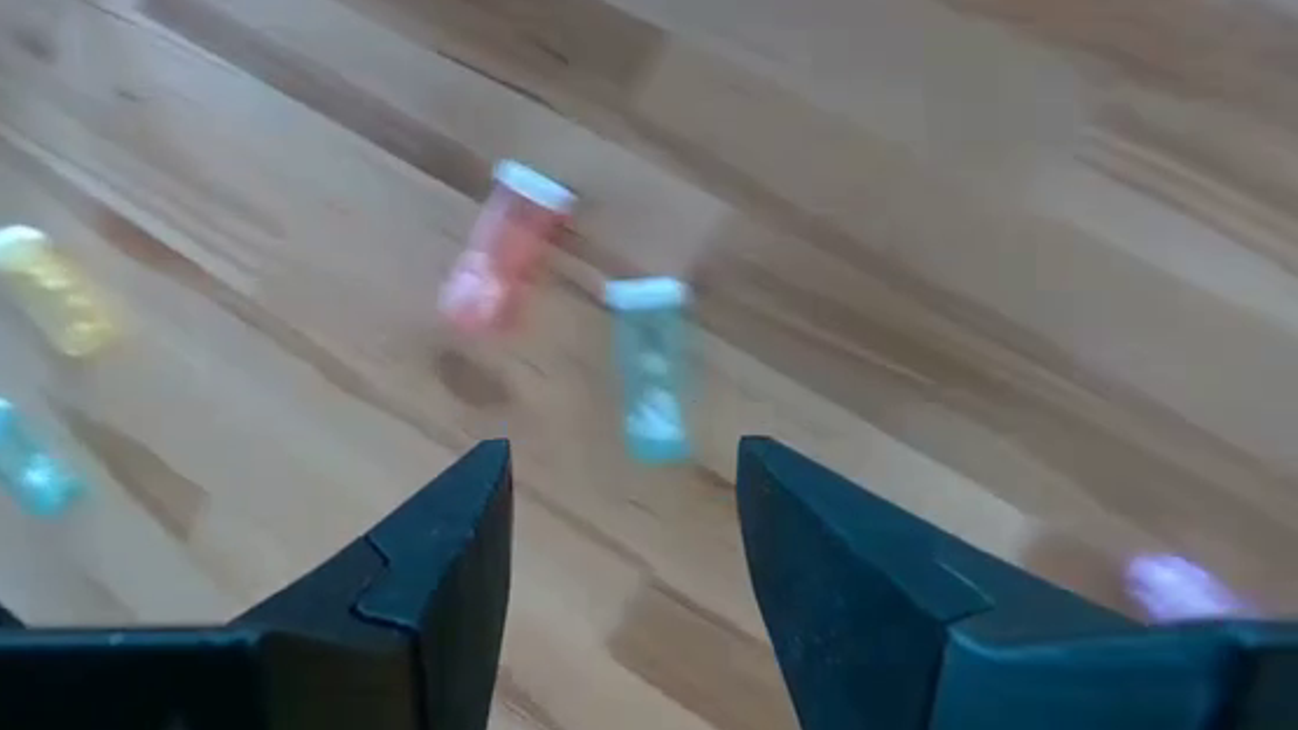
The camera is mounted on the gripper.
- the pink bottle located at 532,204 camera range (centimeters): 29.1
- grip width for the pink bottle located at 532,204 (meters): 0.029
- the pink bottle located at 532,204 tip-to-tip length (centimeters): 6.9
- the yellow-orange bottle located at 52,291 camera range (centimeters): 36.4
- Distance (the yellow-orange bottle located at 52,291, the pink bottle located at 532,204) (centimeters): 24.9
